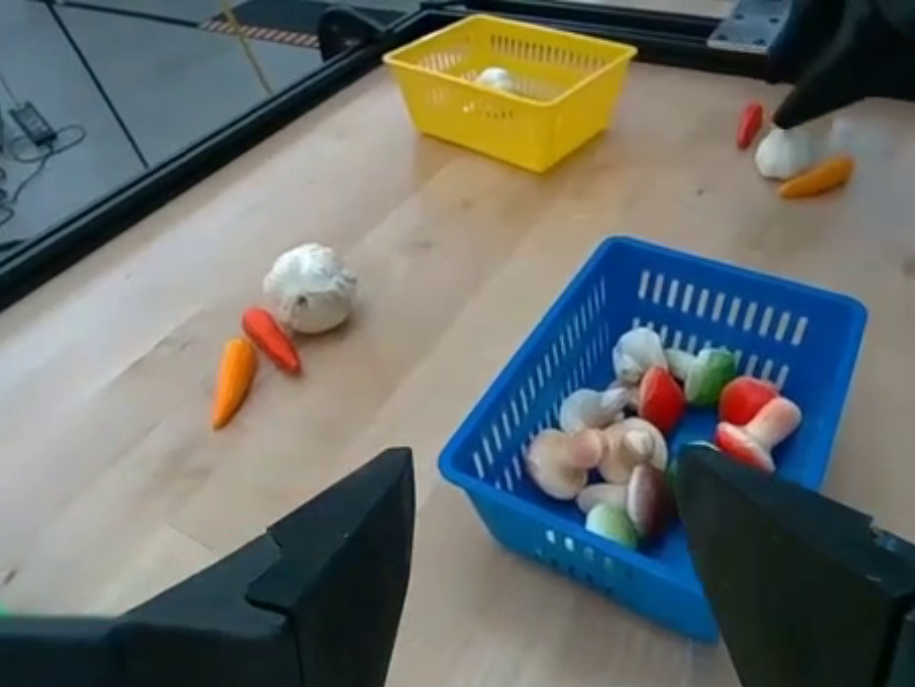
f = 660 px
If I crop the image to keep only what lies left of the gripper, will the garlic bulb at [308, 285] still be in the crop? Yes.
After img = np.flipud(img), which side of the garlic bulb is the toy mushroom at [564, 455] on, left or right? Right.
